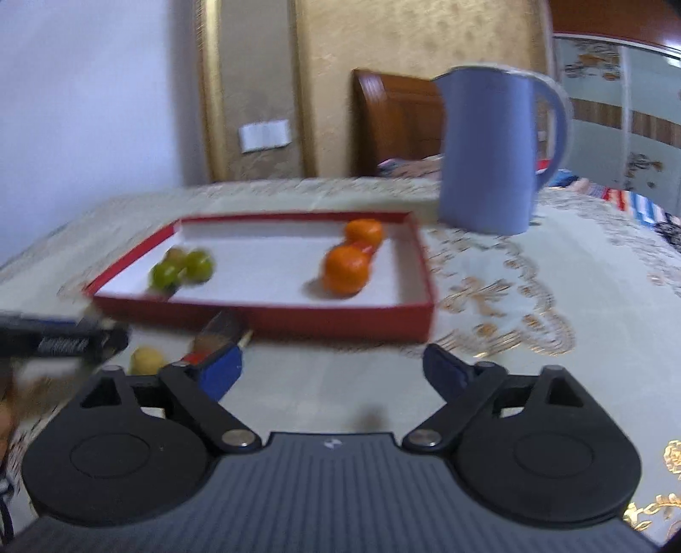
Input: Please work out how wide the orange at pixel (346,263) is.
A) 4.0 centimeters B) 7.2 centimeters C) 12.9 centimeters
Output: A)
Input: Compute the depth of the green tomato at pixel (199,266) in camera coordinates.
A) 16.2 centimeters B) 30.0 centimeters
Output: B)
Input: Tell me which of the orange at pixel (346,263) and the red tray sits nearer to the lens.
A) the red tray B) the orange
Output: B)
